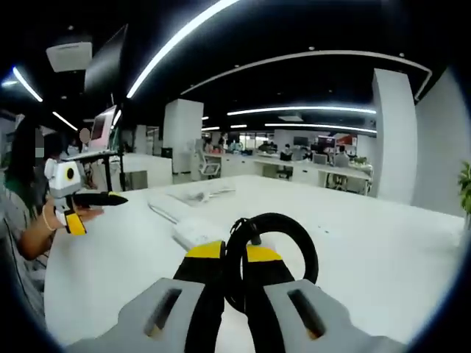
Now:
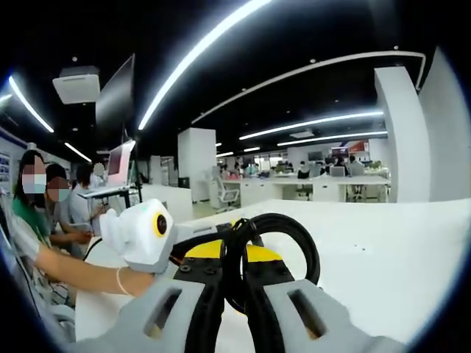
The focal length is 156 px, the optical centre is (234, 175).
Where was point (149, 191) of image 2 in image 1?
[131, 159]
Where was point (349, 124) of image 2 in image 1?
[340, 116]
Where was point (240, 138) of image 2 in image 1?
[228, 114]
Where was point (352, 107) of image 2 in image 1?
[346, 100]
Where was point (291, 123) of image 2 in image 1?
[281, 105]
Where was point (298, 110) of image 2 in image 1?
[290, 94]
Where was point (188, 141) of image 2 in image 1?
[175, 112]
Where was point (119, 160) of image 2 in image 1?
[102, 125]
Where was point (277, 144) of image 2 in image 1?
[265, 124]
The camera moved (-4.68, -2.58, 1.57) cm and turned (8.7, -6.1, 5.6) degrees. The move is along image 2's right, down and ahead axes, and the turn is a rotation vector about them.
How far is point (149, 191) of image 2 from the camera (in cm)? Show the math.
In image 1: (131, 159)
Lens distortion: too large to triangulate
Estimated depth ~ 192.5 cm
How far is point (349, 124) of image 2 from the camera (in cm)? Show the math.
In image 1: (340, 116)
Lens distortion: too large to triangulate
Estimated depth ~ 381.9 cm
